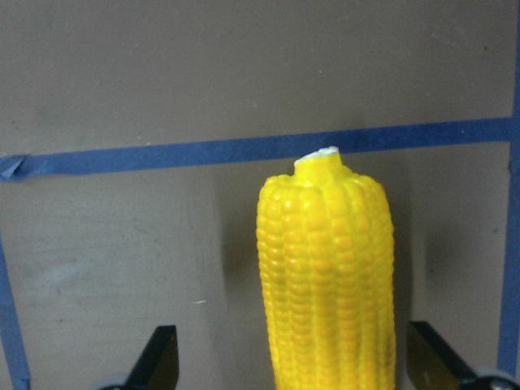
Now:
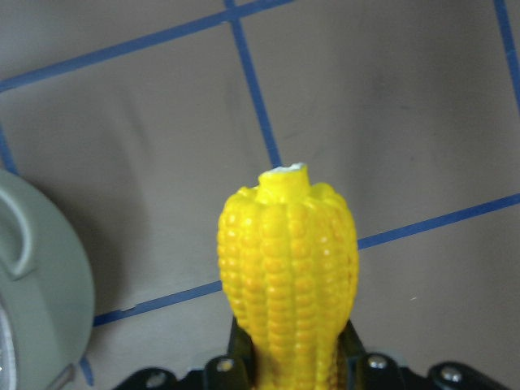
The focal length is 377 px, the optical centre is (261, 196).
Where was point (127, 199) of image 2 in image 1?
out of view
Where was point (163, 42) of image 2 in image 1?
out of view
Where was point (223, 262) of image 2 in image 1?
moved
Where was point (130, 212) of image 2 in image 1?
out of view
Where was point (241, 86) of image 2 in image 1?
out of view
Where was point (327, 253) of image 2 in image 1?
moved
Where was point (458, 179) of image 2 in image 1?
[345, 58]
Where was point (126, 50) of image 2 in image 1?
out of view
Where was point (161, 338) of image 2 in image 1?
out of view
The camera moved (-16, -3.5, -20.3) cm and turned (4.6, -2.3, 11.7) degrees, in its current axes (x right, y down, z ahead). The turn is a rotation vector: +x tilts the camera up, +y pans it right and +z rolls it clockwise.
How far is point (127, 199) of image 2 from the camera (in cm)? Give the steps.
In image 1: out of view, so can't triangulate
Estimated depth ~ 35.9 cm
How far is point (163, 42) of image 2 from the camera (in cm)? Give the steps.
In image 1: out of view, so can't triangulate
Estimated depth ~ 34.1 cm
